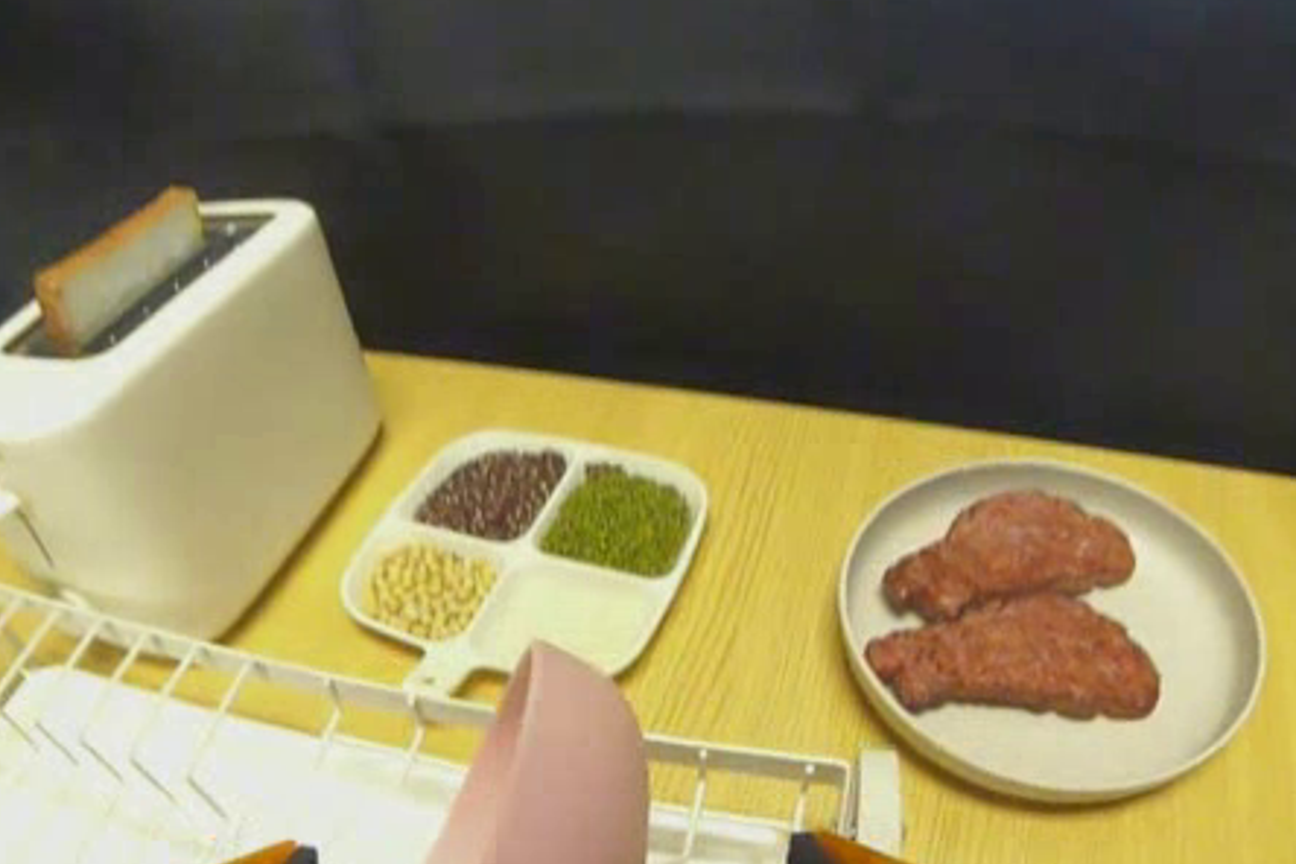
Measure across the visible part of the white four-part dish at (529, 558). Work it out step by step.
Physical size ≈ 17.4 cm
Edges: (351, 561), (690, 561)
Size in the image = 690 − 351 = 339 px
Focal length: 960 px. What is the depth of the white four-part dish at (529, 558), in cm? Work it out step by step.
Distance = focal length × physical size ÷ size in the image = 960 × 17.4 ÷ 339 = 49.3 cm
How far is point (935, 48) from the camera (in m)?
0.454
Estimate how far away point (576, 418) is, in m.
0.606
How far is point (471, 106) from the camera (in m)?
0.571
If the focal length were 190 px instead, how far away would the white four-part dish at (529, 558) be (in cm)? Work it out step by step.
Distance = focal length × physical size ÷ size in the image = 190 × 17.4 ÷ 339 = 9.8 cm
